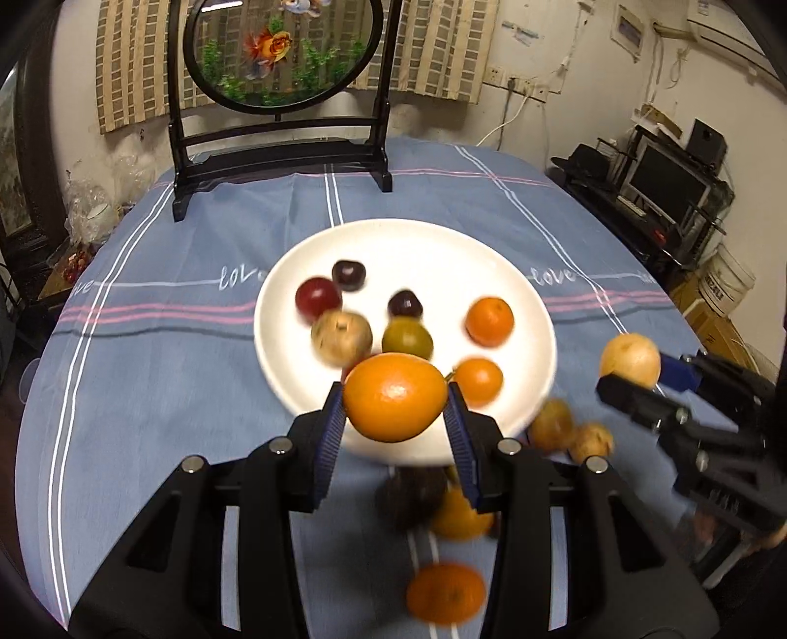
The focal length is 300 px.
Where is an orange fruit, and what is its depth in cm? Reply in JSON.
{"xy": [394, 393], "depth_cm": 10.0}
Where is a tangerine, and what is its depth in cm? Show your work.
Position in the image: (490, 318)
Opposite edges: (472, 339), (507, 304)
Span in pixels = sqrt((507 - 472)^2 + (339 - 304)^2) = 49 px
Actual span: about 4.3 cm
Distance = focal length * actual span / span in pixels = 300 * 4.3 / 49 = 26.3 cm
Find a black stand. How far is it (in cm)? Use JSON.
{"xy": [252, 162], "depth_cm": 41.3}
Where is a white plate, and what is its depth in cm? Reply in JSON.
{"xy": [446, 267], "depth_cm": 32.0}
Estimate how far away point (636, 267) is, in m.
0.409
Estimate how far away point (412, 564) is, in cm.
14.0
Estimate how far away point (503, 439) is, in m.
0.081
